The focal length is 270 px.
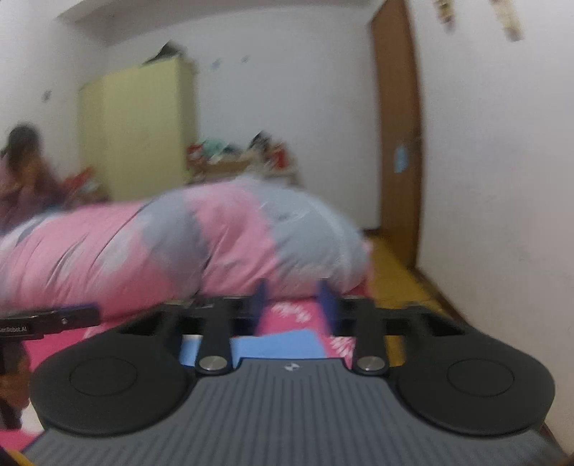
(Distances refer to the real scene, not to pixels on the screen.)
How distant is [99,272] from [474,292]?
1.47 m

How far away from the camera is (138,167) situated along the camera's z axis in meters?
1.91

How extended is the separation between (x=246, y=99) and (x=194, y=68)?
617mm

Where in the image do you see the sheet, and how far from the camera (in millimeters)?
(294, 312), 623 millimeters

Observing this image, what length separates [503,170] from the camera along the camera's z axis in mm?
811

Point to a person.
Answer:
(25,165)

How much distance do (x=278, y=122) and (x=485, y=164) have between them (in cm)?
177.8

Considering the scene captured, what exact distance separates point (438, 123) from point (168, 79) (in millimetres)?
1951

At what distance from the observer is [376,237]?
246.1cm

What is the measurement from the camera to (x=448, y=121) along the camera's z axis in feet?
3.87

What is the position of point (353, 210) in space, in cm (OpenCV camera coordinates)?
(58.5, -11.8, 250.0)

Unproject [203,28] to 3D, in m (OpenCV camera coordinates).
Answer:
(-0.857, -1.879, 1.984)

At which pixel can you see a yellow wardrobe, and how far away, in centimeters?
[140,129], 183.4 centimeters

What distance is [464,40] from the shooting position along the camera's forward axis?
830 mm

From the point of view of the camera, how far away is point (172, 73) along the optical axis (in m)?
1.73

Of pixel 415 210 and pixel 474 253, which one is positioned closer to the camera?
pixel 474 253

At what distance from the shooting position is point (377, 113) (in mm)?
2259

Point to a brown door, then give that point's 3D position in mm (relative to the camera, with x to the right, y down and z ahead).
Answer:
(398, 143), at (781, -577, 1795)

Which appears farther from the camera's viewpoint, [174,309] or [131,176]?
[131,176]

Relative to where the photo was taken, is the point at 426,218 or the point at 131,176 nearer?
the point at 426,218

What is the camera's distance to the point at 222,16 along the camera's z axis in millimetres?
1949
